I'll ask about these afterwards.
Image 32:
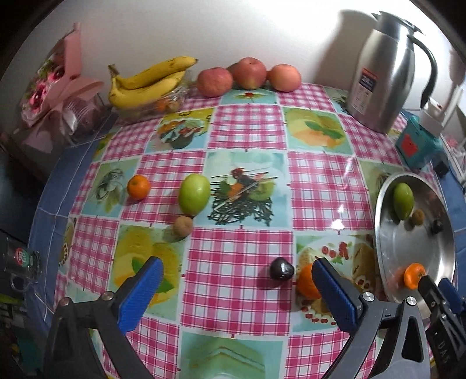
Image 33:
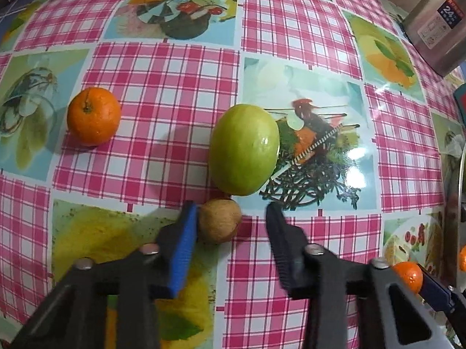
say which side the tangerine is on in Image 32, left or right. Right
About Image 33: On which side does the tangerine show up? Left
